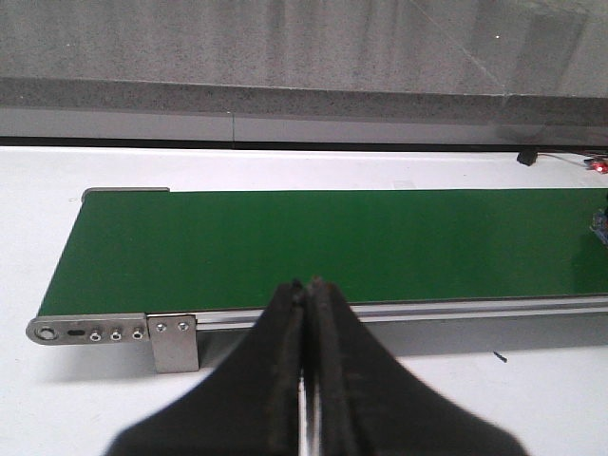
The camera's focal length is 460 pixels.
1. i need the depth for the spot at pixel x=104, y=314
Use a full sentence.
From where the picture was taken, the spot at pixel x=104, y=314 is about 33.5 centimetres away.
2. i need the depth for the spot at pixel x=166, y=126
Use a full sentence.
From where the picture was taken, the spot at pixel x=166, y=126 is about 63.1 centimetres away.
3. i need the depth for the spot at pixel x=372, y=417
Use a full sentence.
From where the picture was taken, the spot at pixel x=372, y=417 is about 6.3 centimetres away.
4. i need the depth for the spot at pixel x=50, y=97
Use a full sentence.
From where the picture was taken, the spot at pixel x=50, y=97 is about 58.4 centimetres away.
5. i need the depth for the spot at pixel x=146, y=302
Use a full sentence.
From where the picture was taken, the spot at pixel x=146, y=302 is about 34.8 centimetres away.
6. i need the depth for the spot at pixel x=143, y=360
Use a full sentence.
From where the picture was taken, the spot at pixel x=143, y=360 is about 38.7 centimetres away.
